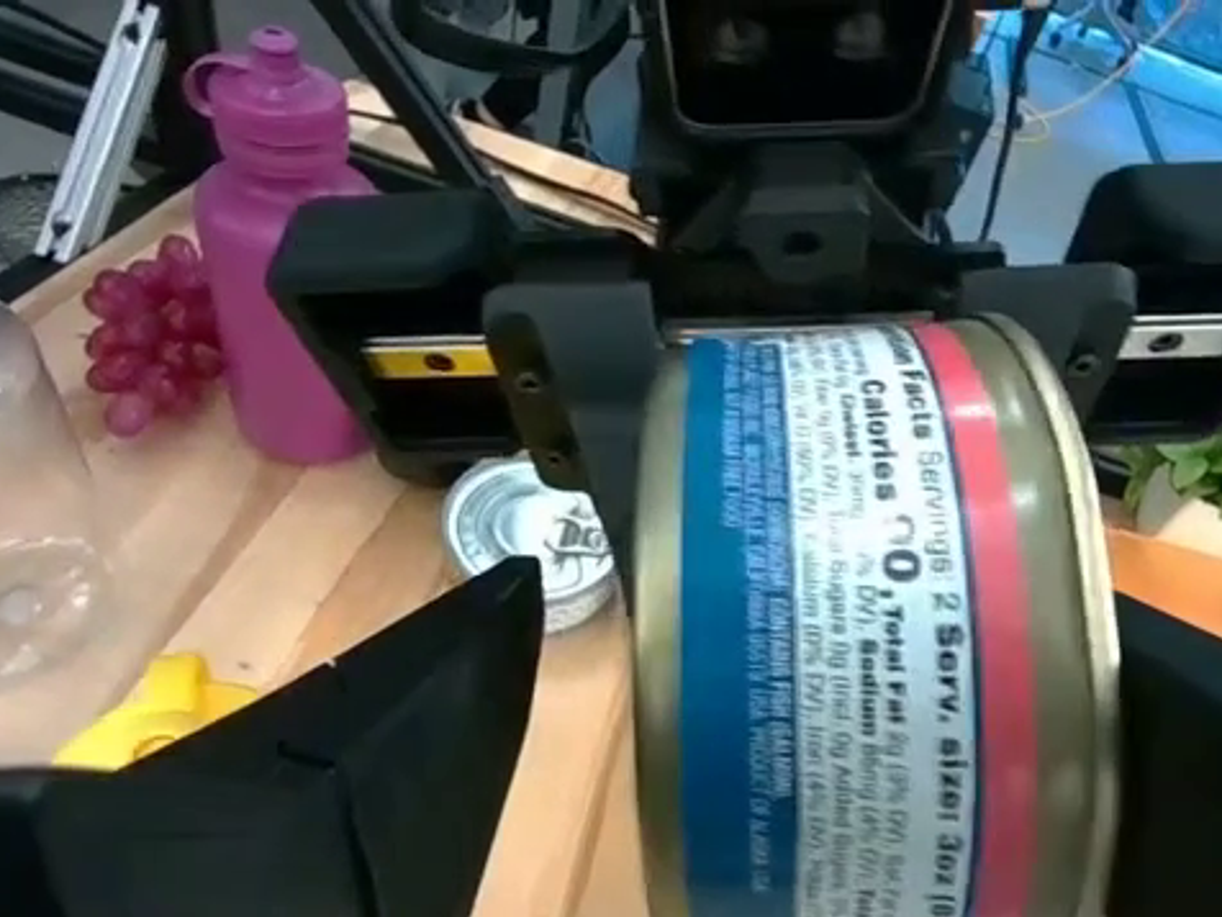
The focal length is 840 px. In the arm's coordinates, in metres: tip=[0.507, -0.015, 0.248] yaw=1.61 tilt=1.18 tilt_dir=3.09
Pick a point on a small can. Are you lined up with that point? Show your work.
Small can: at (512, 517)
Spot straight below the gripper: (784, 597)
Error right in the picture ≈ -0.054 m
Error up in the picture ≈ 0.192 m
Picture right, in the arm's axes = (cos(yaw), sin(yaw)) = (cos(1.61), sin(1.61)) = (-0.039, 0.999)
Picture up, in the arm's axes = (-sin(yaw), cos(yaw)) = (-0.999, -0.039)
Move = error right · picture right + error up · picture up = -0.054 · (-0.039, 0.999) + 0.192 · (-0.999, -0.039) = (-0.190, -0.061) m
Target = tip + move = (0.507, -0.015) + (-0.190, -0.061) = (0.317, -0.076) m
Distance to move = √((-0.190)² + (-0.061)²) = 0.200 m
Lined up (within 0.02 m)? 0.200 ≥ 0.02, so no
